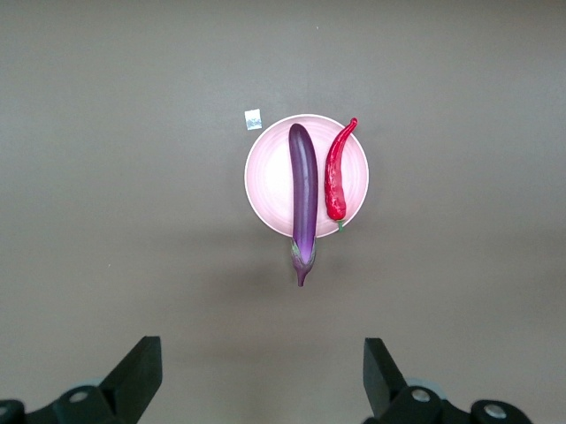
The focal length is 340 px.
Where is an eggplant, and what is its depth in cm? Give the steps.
Pixel: (302, 149)
Opposite edges: (302, 125), (306, 274)
Span in pixels = sqrt((306 - 302)^2 + (274 - 125)^2) = 149 px
Real span ≈ 23.0 cm
Depth = focal length * real span / span in pixels = 340 * 23.0 / 149 = 52.5 cm
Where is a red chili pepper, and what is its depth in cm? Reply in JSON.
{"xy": [334, 199], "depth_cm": 54.2}
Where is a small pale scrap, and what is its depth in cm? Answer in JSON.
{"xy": [252, 115], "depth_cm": 55.2}
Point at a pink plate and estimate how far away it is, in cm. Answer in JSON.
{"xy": [268, 176], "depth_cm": 56.0}
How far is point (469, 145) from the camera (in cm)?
56.7
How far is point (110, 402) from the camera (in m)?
0.109
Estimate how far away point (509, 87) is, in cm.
55.2
